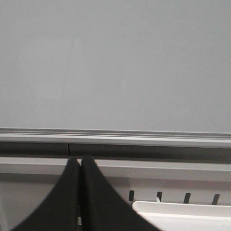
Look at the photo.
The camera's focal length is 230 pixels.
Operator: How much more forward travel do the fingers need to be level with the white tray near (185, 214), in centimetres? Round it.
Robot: about 18 centimetres
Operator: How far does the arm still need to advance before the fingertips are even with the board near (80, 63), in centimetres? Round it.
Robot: about 17 centimetres
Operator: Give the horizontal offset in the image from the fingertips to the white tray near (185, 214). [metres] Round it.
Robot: right 0.16 metres
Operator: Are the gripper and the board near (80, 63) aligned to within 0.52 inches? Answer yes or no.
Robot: no
